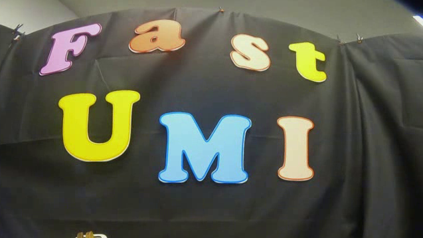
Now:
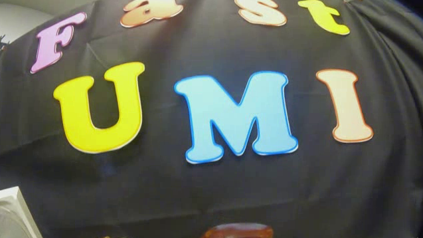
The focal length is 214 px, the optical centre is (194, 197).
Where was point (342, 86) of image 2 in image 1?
[297, 132]
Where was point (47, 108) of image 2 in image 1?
[50, 113]
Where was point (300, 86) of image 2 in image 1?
[261, 130]
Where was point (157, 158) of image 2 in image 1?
[136, 173]
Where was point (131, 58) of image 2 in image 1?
[130, 85]
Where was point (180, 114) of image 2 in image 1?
[160, 141]
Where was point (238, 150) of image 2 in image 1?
[200, 177]
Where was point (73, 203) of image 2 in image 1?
[60, 199]
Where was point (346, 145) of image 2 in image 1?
[287, 182]
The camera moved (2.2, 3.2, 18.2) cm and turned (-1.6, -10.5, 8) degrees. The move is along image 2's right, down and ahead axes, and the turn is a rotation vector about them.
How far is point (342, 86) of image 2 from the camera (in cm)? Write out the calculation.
In image 1: (297, 132)
Lens distortion: too large to triangulate
Depth by eye ≈ 50.7 cm
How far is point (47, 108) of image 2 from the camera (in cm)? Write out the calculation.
In image 1: (50, 113)
Lens distortion: too large to triangulate
Depth by eye ≈ 55.7 cm
